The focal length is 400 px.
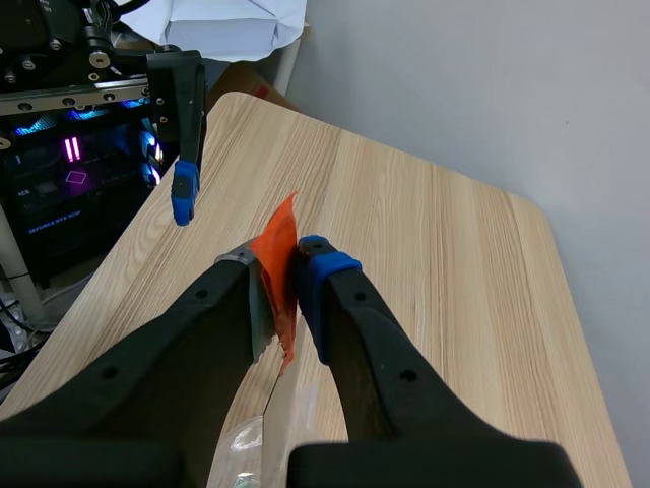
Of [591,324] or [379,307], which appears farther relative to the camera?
[591,324]

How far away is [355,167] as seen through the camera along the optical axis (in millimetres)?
618

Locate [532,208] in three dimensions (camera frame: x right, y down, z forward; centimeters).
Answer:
(35.5, -5.8, 69.6)

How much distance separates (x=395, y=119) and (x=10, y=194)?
2.967ft

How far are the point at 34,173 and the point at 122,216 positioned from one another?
22.9 cm

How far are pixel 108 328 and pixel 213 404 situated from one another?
32.5 centimetres

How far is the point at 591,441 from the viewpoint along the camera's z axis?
17.06 inches

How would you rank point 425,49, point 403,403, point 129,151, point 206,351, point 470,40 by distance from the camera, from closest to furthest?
point 403,403 → point 206,351 → point 470,40 → point 425,49 → point 129,151

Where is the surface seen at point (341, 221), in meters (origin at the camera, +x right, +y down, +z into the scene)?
(0.014, -0.027, 0.534)

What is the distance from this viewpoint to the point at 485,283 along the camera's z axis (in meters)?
0.544

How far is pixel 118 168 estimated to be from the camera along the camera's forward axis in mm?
1099

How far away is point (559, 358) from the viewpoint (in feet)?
1.630

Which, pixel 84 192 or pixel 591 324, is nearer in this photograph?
pixel 591 324

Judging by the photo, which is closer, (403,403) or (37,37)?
(403,403)

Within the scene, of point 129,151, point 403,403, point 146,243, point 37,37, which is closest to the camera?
point 403,403

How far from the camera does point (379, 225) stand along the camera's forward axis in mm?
552

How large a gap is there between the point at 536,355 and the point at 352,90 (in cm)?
66.3

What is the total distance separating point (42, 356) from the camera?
0.328m

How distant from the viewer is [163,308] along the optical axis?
0.386m

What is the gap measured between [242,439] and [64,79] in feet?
0.954

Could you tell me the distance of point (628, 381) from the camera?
70.8cm

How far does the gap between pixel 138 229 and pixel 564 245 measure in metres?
0.681

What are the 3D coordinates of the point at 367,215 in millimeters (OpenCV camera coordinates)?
(50, -37, 558)
